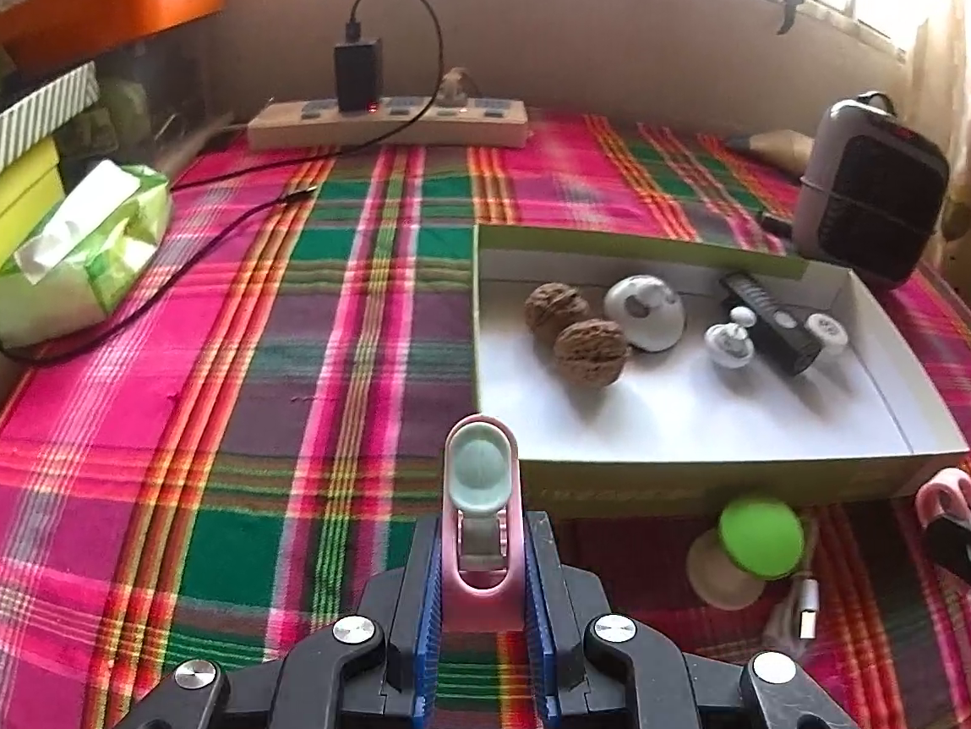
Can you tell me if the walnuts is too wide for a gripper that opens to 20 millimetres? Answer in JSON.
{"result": true}
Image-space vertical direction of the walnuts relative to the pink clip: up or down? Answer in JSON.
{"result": "up"}
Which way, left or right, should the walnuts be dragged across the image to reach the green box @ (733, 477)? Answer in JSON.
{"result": "right"}
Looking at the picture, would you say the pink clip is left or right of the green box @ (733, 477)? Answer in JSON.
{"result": "left"}
